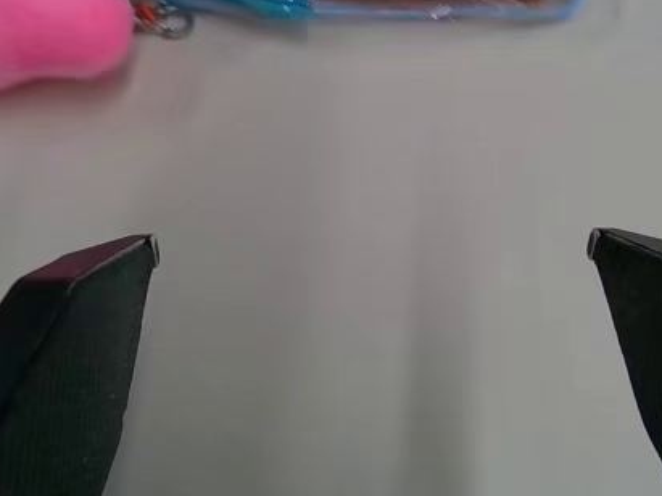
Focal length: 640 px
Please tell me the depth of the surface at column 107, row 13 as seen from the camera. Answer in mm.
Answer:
~170 mm
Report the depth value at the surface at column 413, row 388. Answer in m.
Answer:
~0.165 m
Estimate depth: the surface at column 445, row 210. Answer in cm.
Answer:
~19.3 cm
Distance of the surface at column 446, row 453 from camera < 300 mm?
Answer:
yes
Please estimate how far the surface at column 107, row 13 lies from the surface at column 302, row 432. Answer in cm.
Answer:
~12.1 cm
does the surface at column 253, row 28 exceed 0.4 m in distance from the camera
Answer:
no
